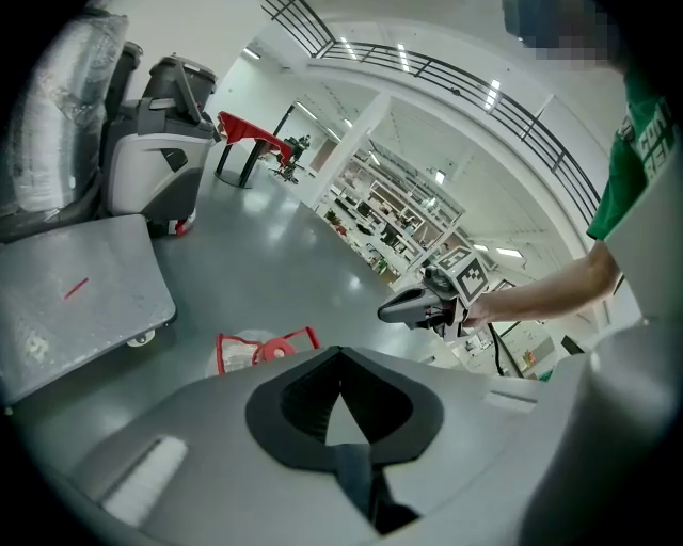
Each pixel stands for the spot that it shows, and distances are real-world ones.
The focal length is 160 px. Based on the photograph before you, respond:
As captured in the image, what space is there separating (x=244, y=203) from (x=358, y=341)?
5.946ft

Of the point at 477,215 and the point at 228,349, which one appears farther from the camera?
the point at 477,215

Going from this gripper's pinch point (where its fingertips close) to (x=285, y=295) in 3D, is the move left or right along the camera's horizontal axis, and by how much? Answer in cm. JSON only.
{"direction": "left", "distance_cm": 38.3}

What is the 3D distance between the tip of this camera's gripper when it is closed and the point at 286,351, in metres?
0.218

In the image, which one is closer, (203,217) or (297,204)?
(203,217)

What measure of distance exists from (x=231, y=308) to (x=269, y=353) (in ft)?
2.184

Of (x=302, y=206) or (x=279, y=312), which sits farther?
(x=302, y=206)

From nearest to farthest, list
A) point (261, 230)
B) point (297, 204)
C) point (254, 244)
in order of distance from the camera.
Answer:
point (254, 244) < point (261, 230) < point (297, 204)

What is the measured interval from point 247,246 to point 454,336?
4.357 ft

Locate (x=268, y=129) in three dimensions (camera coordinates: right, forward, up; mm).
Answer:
(-2287, 3856, 4573)

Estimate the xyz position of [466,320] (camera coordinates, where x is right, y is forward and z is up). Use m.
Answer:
(0.241, 0.258, -0.090)

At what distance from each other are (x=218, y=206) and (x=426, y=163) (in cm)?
493.7

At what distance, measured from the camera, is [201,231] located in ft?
3.012

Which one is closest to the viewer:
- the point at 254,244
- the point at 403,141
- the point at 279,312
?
the point at 279,312

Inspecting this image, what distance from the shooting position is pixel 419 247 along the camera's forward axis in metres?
2.199

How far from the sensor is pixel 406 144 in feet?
11.562

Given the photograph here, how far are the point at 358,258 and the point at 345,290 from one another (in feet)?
3.409

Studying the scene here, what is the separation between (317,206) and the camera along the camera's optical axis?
2.877m

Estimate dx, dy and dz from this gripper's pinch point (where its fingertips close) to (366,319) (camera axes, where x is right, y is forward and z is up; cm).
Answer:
(23.3, 136.2, -37.5)

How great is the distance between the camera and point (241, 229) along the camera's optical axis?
4.044ft

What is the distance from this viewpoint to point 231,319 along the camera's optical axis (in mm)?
710

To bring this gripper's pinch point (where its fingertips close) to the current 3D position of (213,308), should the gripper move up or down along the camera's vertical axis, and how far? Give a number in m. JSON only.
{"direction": "down", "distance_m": 0.123}

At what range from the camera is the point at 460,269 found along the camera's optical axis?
0.217 m

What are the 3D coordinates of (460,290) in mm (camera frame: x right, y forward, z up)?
(188, 220, -27)

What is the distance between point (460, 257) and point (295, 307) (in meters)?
0.983

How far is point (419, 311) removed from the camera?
25.0 centimetres

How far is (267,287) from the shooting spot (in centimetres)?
101.2
